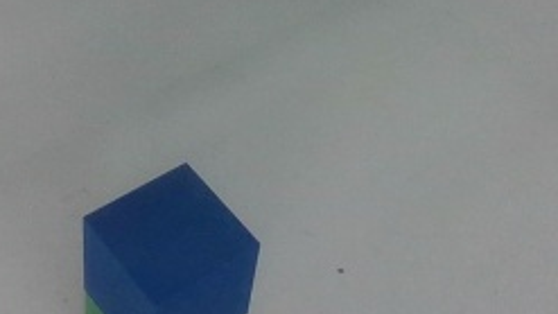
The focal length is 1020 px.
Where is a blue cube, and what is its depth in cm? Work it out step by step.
Location: (170, 249)
Edge pixels: (100, 308), (237, 219)
Size in the image = √((237 − 100)² + (308 − 219)²) = 163 px
True size ≈ 6.7 cm
Depth = focal length × true size / size in the image = 1020 × 6.7 / 163 = 41.9 cm
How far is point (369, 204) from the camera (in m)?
0.60
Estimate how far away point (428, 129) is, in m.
0.65
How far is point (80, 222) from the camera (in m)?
0.58
